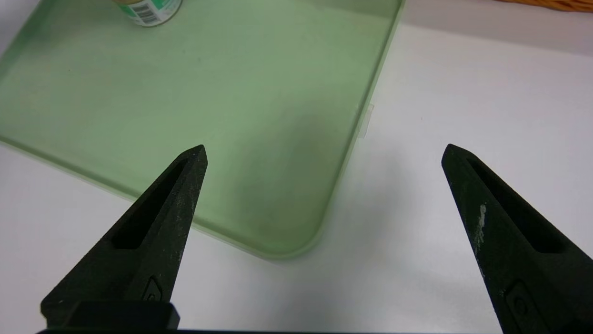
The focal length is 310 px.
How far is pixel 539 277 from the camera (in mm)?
65

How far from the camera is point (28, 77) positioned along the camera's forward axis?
1.067ft

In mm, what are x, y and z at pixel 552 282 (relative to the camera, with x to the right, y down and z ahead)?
(52, 23, 62)

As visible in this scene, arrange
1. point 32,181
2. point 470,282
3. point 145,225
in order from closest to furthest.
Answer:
1. point 145,225
2. point 470,282
3. point 32,181

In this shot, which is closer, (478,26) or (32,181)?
(478,26)

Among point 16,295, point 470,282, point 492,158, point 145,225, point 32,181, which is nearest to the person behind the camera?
point 145,225

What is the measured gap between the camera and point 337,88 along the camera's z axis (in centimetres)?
26.0

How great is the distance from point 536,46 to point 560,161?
0.097m

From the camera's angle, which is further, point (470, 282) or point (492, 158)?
point (492, 158)

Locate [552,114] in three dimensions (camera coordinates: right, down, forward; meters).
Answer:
(0.189, -0.039, 0.226)

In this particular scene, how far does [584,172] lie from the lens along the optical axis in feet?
0.691

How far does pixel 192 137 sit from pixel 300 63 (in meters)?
0.115

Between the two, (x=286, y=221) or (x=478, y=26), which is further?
(x=478, y=26)

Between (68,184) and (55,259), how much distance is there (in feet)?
0.215

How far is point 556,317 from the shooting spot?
0.060 m

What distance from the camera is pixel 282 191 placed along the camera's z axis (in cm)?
24.0

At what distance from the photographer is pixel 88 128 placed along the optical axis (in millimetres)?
291

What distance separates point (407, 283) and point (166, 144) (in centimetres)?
22.2

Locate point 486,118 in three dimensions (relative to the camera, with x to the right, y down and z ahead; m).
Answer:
(0.144, -0.037, 0.233)

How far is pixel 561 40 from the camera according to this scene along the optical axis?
0.797 ft

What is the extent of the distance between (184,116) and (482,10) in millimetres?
275

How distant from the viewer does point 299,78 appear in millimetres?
269

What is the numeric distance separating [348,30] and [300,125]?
10.0cm
